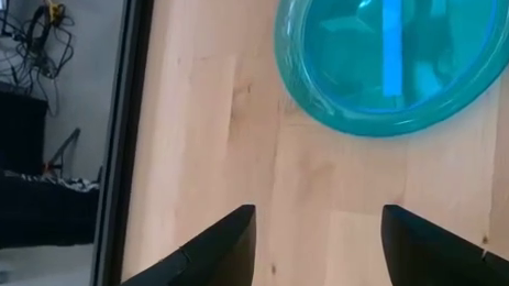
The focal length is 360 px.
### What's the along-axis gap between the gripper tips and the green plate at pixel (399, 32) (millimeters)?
144 millimeters along the approach axis.

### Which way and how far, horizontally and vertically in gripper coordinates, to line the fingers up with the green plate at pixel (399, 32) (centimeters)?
The gripper should go 6.0 centimeters right and 5.7 centimeters up.

